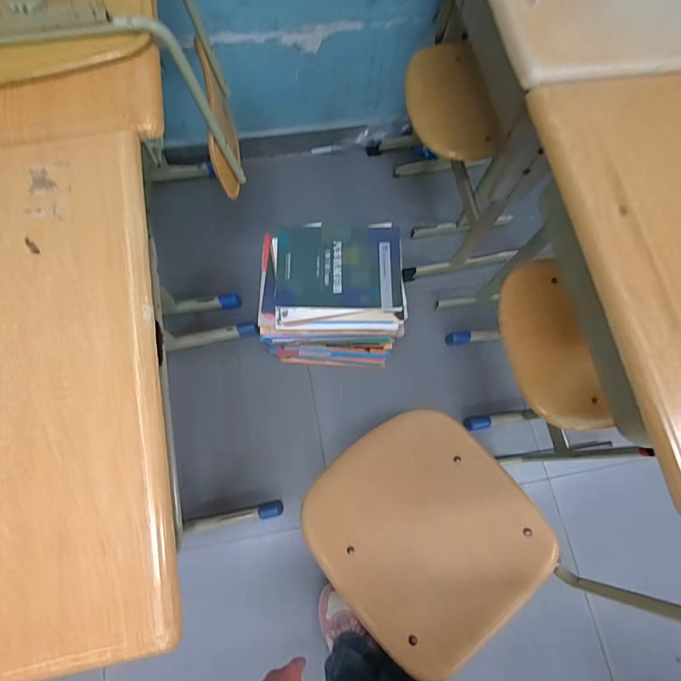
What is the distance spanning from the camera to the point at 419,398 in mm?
1260

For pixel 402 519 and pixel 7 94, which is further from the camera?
pixel 402 519

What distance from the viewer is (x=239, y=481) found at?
1114 millimetres

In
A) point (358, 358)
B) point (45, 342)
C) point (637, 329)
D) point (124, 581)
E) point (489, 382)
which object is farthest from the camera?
point (489, 382)

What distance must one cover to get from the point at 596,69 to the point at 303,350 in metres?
0.784

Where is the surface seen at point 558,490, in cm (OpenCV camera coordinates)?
(59.5, 41.3, 118.0)

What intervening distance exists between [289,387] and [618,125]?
914 millimetres

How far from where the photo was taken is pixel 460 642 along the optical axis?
0.629 metres

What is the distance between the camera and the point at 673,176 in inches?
22.31

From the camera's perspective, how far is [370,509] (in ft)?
2.414

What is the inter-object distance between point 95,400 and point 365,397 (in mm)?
874

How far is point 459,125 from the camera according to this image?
1024 mm

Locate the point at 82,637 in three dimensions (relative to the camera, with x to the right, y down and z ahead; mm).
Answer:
(-235, 269, 366)

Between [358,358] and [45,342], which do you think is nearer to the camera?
[45,342]

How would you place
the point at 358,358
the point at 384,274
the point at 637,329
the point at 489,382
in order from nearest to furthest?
the point at 637,329, the point at 384,274, the point at 358,358, the point at 489,382

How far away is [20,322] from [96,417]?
0.143 metres

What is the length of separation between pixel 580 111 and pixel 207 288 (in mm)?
996

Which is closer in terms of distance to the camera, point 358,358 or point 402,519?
point 402,519

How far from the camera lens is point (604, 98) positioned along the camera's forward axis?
24.25 inches

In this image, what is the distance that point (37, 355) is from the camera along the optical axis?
43.3 centimetres

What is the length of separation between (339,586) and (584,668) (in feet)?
2.753

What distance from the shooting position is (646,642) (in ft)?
3.568

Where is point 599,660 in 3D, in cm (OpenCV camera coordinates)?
(64.1, 79.4, 107.0)
